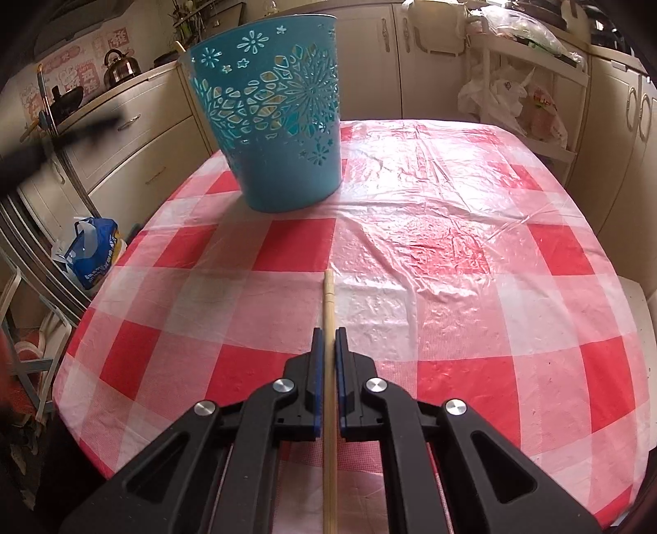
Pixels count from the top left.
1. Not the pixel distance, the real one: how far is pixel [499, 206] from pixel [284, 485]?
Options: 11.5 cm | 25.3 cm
25.3 cm
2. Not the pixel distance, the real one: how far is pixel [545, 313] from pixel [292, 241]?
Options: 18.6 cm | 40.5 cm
18.6 cm
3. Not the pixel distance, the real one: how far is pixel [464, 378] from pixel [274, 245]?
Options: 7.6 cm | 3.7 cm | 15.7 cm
15.7 cm
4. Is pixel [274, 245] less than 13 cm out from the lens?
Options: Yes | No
No
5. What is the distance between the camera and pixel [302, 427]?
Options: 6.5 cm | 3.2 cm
6.5 cm
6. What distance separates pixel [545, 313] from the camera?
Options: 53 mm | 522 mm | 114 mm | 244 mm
114 mm
